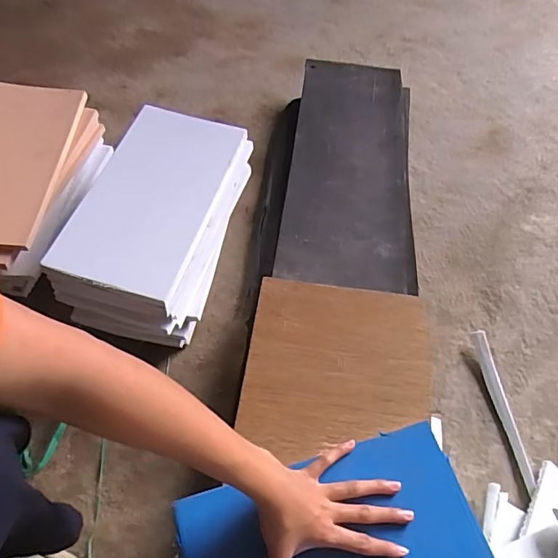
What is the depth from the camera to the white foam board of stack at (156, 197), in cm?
59.9
